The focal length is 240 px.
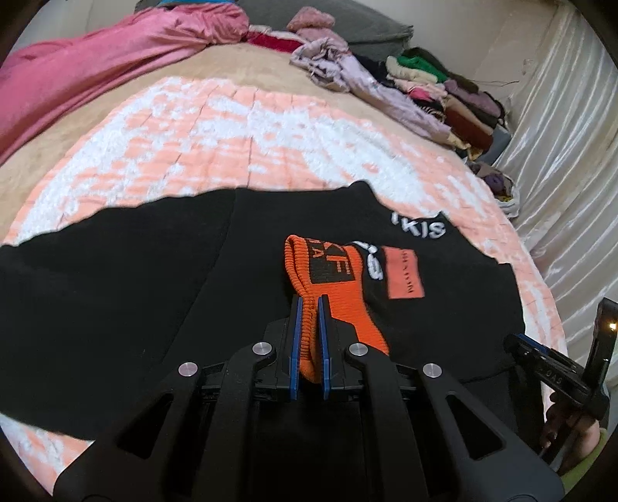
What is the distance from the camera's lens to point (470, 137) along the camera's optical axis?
1344 mm

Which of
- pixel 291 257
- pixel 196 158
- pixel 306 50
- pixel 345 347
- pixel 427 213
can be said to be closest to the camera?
pixel 345 347

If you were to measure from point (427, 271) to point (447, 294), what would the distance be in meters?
0.032

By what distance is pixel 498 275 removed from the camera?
0.250 metres

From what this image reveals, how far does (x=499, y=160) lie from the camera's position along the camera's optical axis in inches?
53.24

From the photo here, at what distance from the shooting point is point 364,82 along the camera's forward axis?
2.142 ft

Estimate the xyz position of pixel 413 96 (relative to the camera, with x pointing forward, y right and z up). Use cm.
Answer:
(122.2, 68.3, 97.7)

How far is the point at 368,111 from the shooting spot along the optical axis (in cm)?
59.1

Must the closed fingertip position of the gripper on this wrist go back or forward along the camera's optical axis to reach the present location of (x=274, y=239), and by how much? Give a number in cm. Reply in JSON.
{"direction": "forward", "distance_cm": 2.6}

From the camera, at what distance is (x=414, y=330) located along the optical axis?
0.157 meters

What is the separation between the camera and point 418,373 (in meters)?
0.063

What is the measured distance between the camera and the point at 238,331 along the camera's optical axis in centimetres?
11.2

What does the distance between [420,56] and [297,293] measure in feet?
6.067

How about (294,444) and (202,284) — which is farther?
(202,284)

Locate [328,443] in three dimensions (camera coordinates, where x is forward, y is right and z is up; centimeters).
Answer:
(9.3, 1.0, -10.4)

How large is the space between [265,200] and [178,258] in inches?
3.09

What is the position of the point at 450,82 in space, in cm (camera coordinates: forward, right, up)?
(118.5, 102.9, 118.7)

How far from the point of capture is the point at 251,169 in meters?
0.222

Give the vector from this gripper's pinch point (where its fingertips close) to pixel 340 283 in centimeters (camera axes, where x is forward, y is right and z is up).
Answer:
(1.2, 1.9, 1.2)

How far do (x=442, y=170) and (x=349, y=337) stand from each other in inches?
21.68

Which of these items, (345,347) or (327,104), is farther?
(327,104)

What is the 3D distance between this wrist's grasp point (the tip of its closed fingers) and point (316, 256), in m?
0.031

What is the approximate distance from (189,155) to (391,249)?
216 millimetres

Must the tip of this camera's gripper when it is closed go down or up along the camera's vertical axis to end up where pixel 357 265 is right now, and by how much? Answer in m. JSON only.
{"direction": "up", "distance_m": 0.022}

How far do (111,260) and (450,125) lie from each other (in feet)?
6.197

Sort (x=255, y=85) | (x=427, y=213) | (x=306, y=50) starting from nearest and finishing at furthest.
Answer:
(x=427, y=213)
(x=255, y=85)
(x=306, y=50)

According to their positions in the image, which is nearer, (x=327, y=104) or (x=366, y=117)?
(x=327, y=104)
